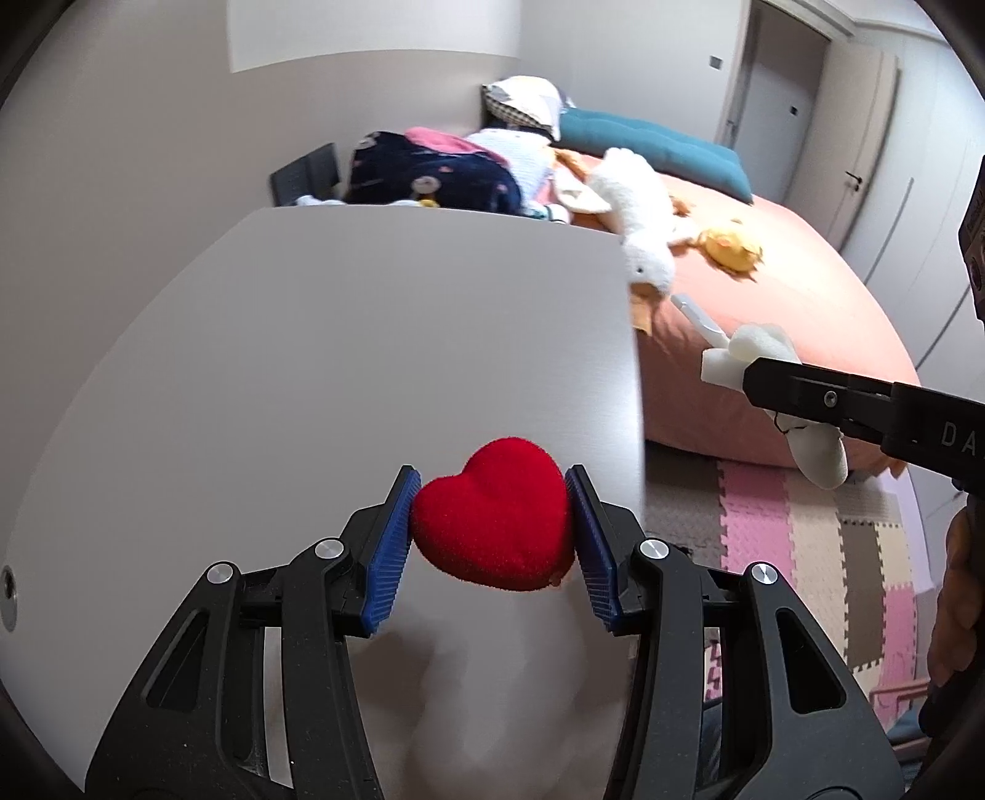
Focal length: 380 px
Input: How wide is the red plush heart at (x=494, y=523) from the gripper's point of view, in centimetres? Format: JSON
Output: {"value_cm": 4.3}
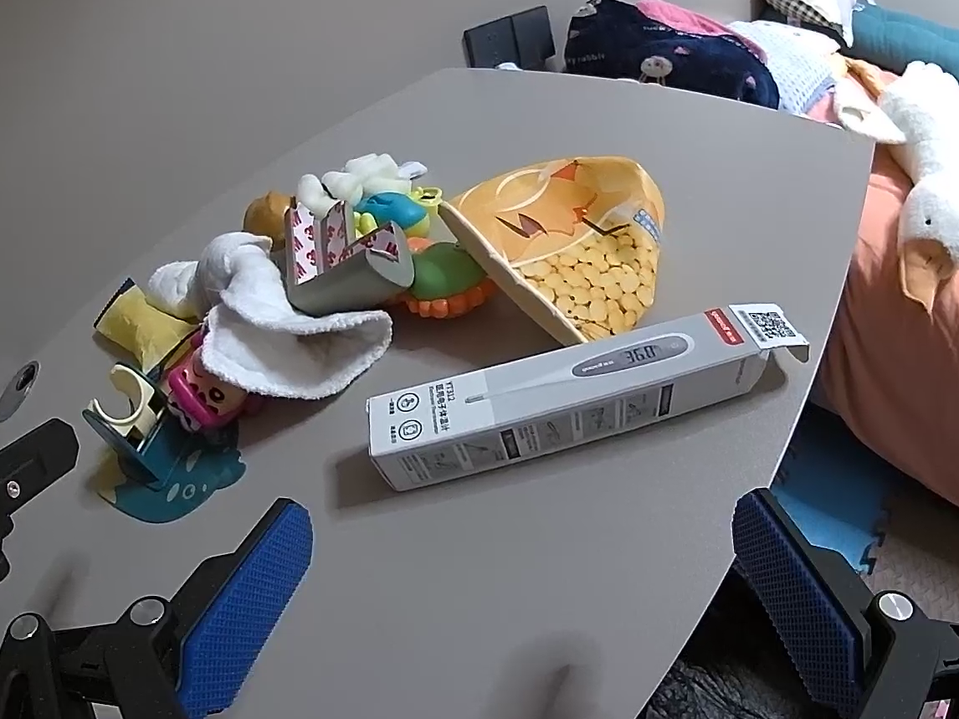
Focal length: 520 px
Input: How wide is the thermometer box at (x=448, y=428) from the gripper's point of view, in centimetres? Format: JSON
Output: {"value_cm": 3.4}
